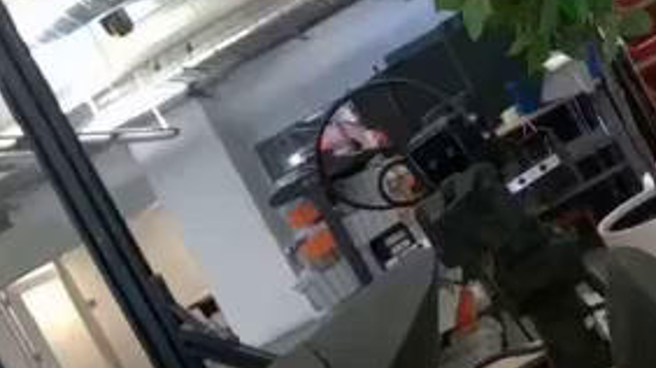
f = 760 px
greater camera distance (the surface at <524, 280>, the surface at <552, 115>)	The surface at <552, 115>
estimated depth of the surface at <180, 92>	5.14 metres
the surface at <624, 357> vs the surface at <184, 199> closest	The surface at <624, 357>
